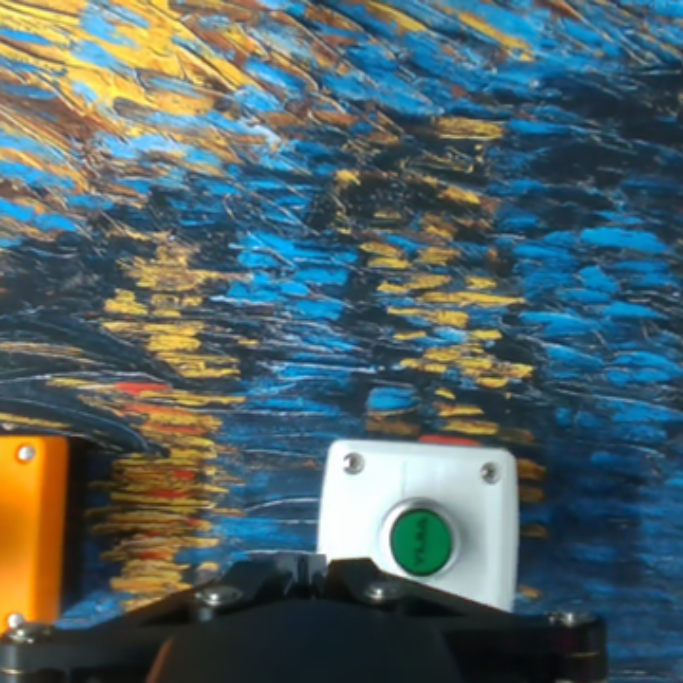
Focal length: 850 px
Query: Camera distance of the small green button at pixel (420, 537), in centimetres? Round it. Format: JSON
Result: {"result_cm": 31}
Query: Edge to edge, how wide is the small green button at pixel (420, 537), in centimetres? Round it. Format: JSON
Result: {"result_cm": 2}
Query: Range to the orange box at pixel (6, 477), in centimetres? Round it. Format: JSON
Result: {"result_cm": 34}
